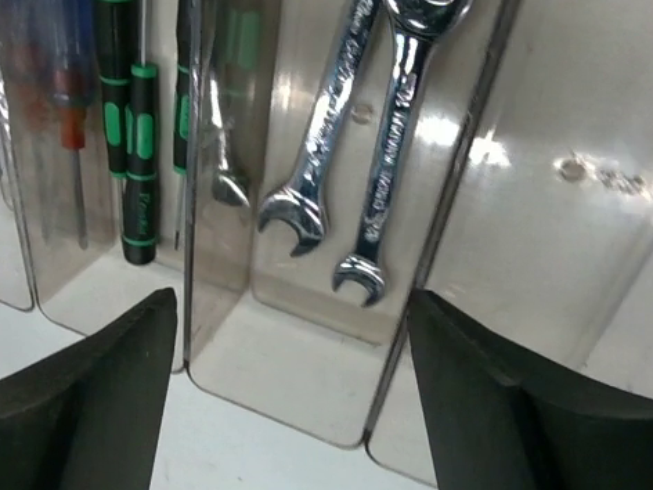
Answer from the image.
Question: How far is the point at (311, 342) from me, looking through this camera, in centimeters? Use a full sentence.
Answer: The point at (311, 342) sits 28.2 centimeters from the camera.

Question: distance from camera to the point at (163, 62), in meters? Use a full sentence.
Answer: From the lens, the point at (163, 62) is about 0.223 meters away.

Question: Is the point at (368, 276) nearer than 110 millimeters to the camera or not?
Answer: Nope

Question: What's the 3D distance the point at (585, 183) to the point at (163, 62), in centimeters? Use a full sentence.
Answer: In the real scene, the point at (585, 183) and the point at (163, 62) are separated by 17.2 centimeters, point to point.

